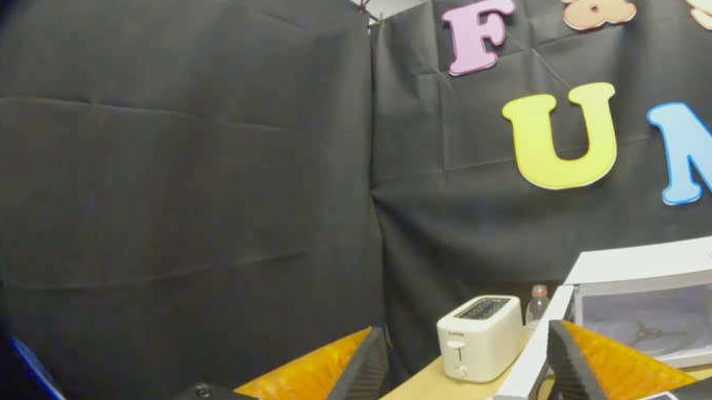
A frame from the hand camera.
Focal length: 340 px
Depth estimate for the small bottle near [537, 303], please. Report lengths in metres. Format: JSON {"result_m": 0.609}
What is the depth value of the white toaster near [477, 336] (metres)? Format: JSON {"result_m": 0.594}
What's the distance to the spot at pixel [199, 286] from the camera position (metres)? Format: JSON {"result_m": 0.743}
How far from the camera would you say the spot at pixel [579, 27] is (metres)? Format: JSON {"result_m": 0.767}
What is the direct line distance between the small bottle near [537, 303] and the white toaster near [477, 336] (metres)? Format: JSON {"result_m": 0.158}
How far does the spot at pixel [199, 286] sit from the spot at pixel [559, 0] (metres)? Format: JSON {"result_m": 1.498}
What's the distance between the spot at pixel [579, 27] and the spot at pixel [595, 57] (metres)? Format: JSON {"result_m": 0.156}
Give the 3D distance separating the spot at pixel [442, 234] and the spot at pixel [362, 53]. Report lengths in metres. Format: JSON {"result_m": 0.880}
